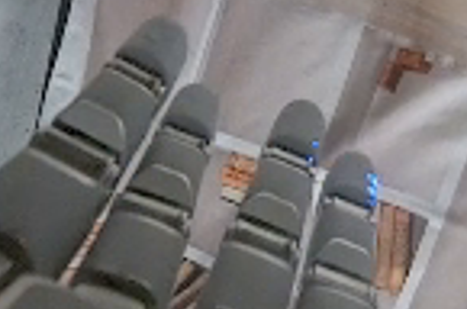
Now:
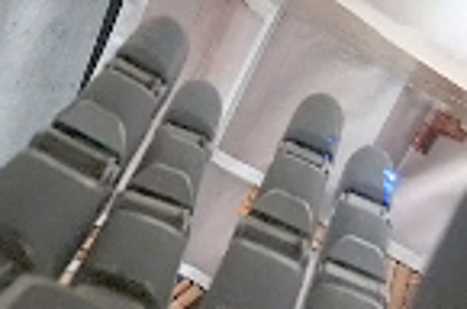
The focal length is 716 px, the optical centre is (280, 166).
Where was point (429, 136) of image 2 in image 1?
[395, 74]
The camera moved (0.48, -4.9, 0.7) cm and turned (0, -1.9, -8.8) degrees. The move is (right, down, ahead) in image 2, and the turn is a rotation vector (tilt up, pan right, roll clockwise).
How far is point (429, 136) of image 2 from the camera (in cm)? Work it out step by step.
Same point in image 1: (395, 74)
Lens distortion: small, but non-square pixels can throw off triangulation
Estimated depth ≈ 92.4 cm
